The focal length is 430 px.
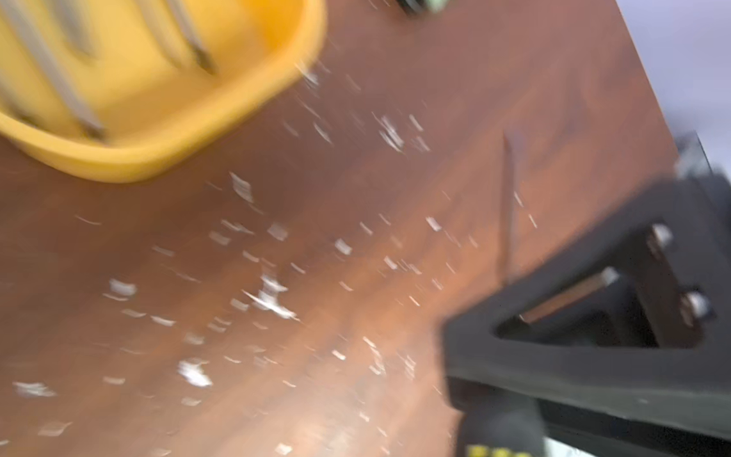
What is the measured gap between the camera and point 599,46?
0.500 metres

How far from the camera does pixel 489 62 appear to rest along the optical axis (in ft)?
1.329

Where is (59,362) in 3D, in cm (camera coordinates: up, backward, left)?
(-6.2, -21.9, 14.8)

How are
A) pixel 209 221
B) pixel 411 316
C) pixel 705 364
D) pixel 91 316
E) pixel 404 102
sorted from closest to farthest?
1. pixel 705 364
2. pixel 91 316
3. pixel 209 221
4. pixel 411 316
5. pixel 404 102

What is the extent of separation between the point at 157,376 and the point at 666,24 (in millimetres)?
643

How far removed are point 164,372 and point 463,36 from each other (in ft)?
1.107

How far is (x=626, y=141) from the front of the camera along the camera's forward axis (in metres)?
0.498

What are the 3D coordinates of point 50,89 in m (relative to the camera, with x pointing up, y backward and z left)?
(0.061, -0.240, 0.152)

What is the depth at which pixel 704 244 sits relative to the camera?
106mm

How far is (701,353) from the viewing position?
91mm

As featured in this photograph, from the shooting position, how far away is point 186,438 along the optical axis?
23.4 centimetres

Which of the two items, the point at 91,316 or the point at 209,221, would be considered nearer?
the point at 91,316

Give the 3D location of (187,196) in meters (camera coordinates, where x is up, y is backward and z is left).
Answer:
(0.015, -0.261, 0.099)

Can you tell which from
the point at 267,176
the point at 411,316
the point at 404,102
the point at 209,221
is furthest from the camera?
the point at 404,102

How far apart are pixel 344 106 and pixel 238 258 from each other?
5.02 inches

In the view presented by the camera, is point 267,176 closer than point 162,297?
No

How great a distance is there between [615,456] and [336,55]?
29.1cm

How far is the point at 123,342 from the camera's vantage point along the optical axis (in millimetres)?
232

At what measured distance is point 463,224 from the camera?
0.355m

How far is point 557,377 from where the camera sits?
0.101 meters

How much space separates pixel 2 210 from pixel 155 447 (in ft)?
0.422

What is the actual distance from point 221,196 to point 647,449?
242mm

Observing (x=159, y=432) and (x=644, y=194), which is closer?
(x=644, y=194)
